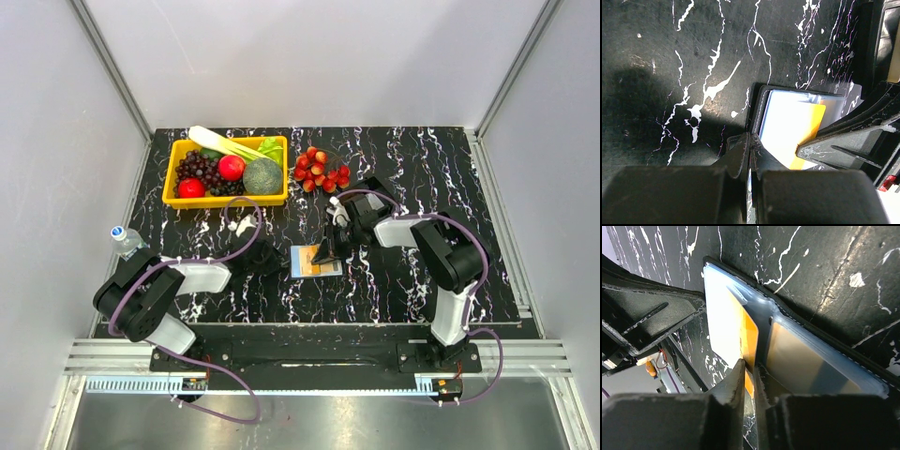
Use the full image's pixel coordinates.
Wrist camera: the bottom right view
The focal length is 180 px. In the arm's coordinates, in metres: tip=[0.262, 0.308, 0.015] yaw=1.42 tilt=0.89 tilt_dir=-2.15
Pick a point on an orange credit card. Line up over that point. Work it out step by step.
Orange credit card: pixel (750, 334)
Spot straight below the gripper: (757, 359)
Gap right in the image ≈ 0.011 m (measured in the arm's xy plane; from this camera angle, the point appears left of the landing spot)
Gap up in the image ≈ 0.036 m
Image right, in the arm's axes = (cos(yaw), sin(yaw)) = (cos(1.42), sin(1.42)) = (0.150, 0.989)
Image up, in the arm's axes = (-sin(yaw), cos(yaw)) = (-0.989, 0.150)
Move = gap right × image right + gap up × image up = 0.011 × (0.150, 0.989) + 0.036 × (-0.989, 0.150) = (-0.034, 0.016) m
New position = tip + move = (0.262, 0.308) + (-0.034, 0.016) = (0.228, 0.324) m
Length of the move = √((-0.034)² + 0.016²) = 0.038 m
Lined up before moving (within 0.02 m)? 0.038 ≥ 0.02, so no
